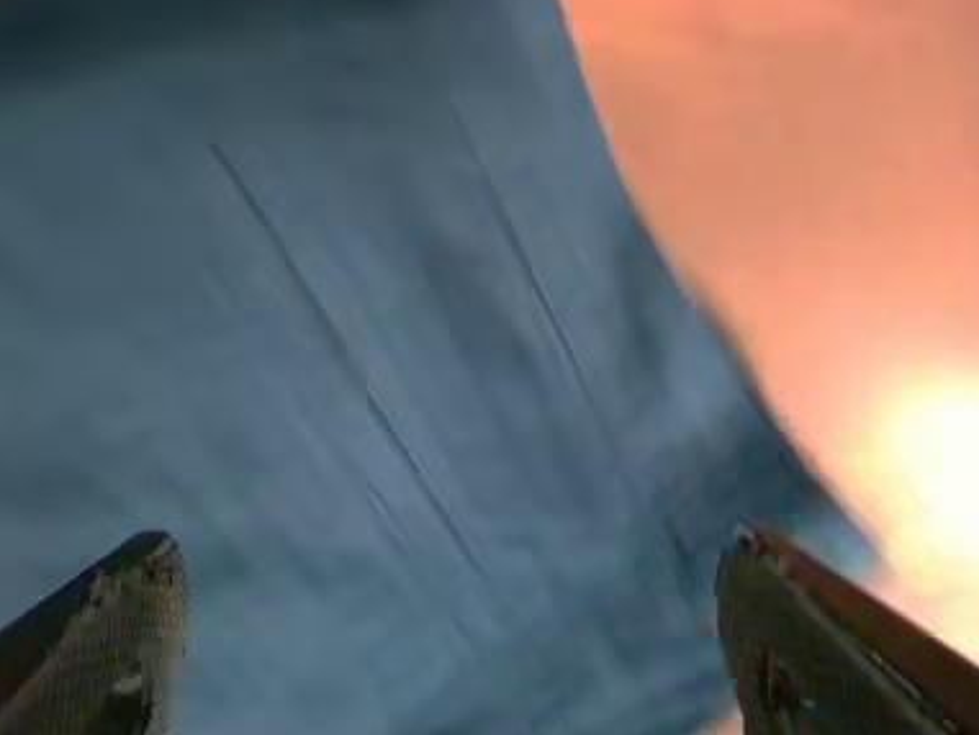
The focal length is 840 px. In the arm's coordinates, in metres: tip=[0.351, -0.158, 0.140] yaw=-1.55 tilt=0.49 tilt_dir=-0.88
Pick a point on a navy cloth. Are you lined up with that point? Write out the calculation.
Navy cloth: pixel (142, 304)
Going straight down, the gripper lands at: (245, 320)
Offset right in the image ≈ -0.027 m
Offset up in the image ≈ 0.007 m
Image right, in the arm's axes = (cos(yaw), sin(yaw)) = (cos(-1.55), sin(-1.55)) = (0.021, -1.000)
Image up, in the arm's axes = (-sin(yaw), cos(yaw)) = (1.000, 0.021)
Move = offset right × image right + offset up × image up = -0.027 × (0.021, -1.000) + 0.007 × (1.000, 0.021) = (0.006, 0.027) m
Target = tip + move = (0.351, -0.158) + (0.006, 0.027) = (0.357, -0.131) m
Length of the move = √(0.006² + 0.027²) = 0.028 m
Lined up (within 0.02 m)? 0.028 ≥ 0.02, so no
